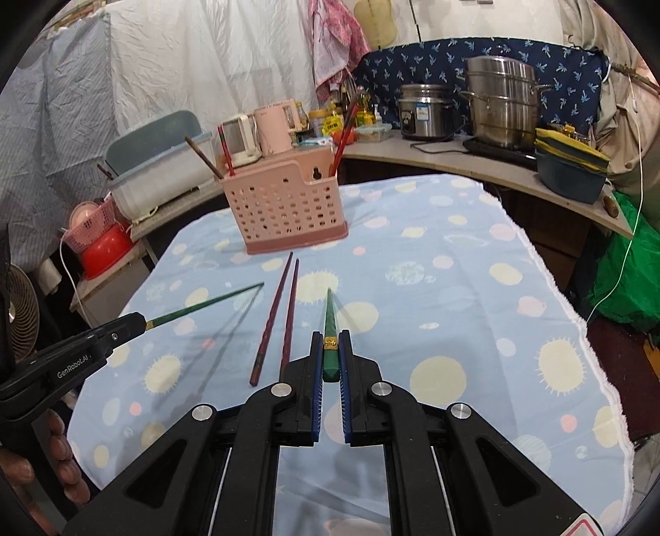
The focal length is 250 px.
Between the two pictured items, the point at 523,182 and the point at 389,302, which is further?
the point at 523,182

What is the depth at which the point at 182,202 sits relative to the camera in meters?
0.704

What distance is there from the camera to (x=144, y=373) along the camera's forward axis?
0.866 feet

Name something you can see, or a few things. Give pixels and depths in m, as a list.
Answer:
- holder (285, 205): 0.392 m

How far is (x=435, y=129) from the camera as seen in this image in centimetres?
88.1

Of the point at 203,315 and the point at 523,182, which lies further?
the point at 523,182

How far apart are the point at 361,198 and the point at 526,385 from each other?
46.3cm

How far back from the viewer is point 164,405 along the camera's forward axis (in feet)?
0.733

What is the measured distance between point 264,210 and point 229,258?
0.409 feet

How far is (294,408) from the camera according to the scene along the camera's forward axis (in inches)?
2.78

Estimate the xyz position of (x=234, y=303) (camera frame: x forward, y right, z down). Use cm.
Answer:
(35.2, -14.1, 3.7)

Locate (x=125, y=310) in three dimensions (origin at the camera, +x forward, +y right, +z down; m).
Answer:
(0.390, -0.417, 0.066)

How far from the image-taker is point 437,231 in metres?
0.388

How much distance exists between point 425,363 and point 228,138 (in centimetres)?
114.1

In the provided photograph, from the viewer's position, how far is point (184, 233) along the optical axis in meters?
0.603

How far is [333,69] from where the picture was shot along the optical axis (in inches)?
43.71

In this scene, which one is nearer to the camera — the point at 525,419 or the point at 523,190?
the point at 525,419

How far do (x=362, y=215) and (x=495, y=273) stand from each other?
27.2 cm
